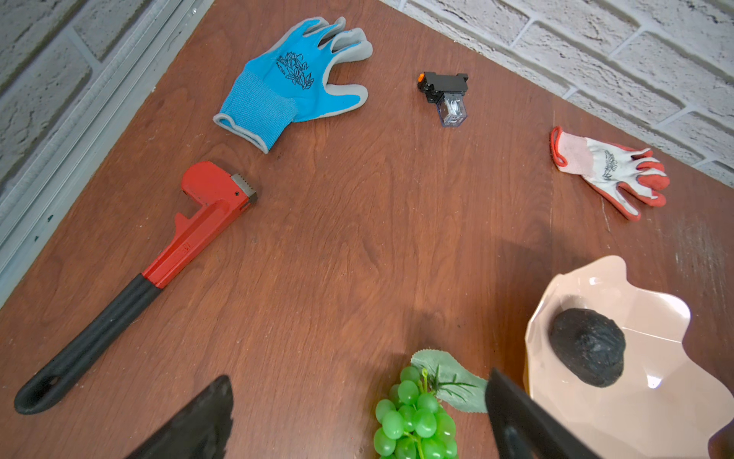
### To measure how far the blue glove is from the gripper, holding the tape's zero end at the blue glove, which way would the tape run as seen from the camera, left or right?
right

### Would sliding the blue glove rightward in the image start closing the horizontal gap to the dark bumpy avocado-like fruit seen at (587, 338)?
yes

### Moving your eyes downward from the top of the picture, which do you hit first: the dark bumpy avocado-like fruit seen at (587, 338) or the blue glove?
the blue glove

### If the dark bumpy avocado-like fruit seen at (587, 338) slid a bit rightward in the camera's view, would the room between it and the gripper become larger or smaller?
larger

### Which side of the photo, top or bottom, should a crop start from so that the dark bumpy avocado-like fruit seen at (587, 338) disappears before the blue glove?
bottom

